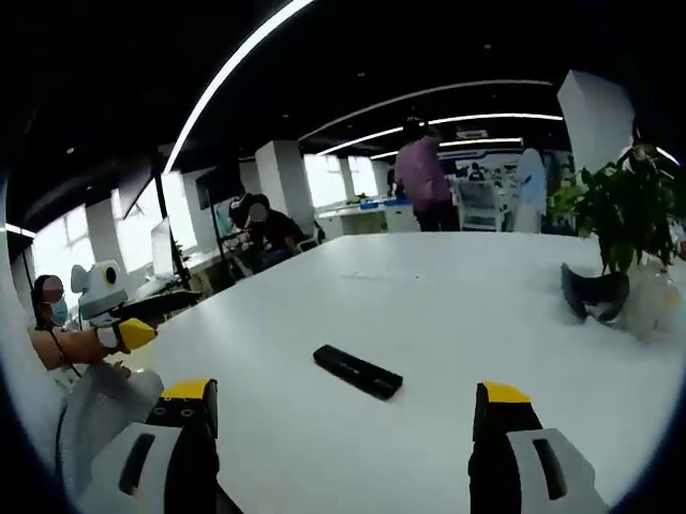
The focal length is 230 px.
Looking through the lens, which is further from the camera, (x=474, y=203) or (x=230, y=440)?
(x=474, y=203)

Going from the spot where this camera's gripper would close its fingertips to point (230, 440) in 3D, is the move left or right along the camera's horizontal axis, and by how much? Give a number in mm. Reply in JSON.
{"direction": "left", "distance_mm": 156}

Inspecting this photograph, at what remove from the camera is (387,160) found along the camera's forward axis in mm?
4962

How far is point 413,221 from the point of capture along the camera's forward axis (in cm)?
255.9

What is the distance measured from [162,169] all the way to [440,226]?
12.523ft

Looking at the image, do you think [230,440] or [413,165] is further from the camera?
[413,165]

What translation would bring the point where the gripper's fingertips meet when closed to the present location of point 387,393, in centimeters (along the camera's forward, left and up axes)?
(12.2, -4.2, -9.4)

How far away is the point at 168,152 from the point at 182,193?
77.5cm

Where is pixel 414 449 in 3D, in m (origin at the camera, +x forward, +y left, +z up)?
(0.172, -0.072, -0.180)

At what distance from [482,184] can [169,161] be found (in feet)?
12.749

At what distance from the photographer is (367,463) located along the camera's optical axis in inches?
6.64

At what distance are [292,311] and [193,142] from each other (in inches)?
132.57

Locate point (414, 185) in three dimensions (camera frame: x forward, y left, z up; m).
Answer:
(1.633, -0.553, 0.696)

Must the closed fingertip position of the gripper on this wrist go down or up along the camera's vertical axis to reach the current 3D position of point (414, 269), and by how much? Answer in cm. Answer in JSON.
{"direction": "up", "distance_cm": 6.8}

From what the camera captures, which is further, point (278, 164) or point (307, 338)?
point (278, 164)

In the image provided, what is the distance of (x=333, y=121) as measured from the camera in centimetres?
298.7

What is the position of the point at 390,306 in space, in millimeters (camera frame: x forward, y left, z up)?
(468, -98, -70)

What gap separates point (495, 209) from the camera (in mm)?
1715

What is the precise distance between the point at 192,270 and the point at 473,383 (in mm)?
2099

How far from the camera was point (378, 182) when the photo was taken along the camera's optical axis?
4934mm

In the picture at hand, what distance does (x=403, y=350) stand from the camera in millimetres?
331

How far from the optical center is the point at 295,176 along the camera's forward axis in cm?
336.9

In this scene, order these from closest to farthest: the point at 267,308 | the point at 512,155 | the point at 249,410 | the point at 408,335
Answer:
the point at 249,410 → the point at 408,335 → the point at 267,308 → the point at 512,155

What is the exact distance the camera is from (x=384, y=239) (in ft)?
3.577

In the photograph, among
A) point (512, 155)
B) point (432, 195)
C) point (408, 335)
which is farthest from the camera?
point (512, 155)

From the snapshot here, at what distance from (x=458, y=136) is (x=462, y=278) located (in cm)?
496.2

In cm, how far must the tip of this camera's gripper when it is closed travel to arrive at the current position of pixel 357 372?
18.1
